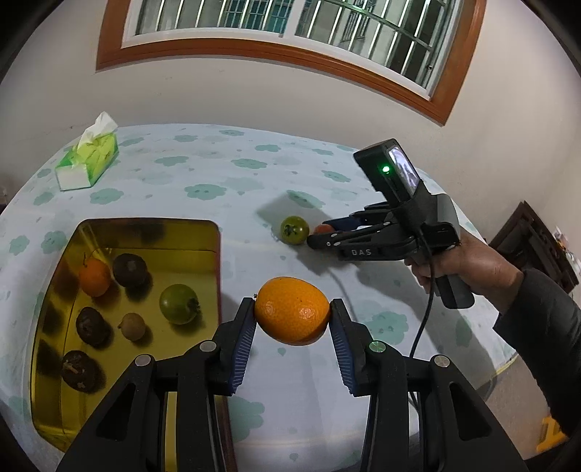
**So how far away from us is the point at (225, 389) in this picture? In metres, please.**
0.061 metres

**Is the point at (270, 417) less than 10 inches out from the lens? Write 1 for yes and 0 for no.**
1

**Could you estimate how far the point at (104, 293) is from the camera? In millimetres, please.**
172 millimetres

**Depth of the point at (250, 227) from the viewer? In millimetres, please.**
295 millimetres

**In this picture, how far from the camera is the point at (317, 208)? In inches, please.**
14.4 inches

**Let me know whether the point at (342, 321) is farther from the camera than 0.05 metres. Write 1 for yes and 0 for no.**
1

